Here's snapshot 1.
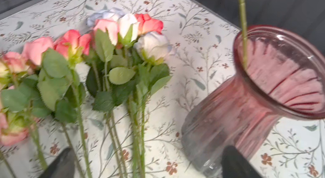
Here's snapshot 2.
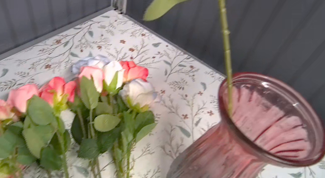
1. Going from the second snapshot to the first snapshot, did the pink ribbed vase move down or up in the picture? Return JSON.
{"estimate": "up"}
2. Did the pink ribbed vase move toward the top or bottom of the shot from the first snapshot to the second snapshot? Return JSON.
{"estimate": "bottom"}
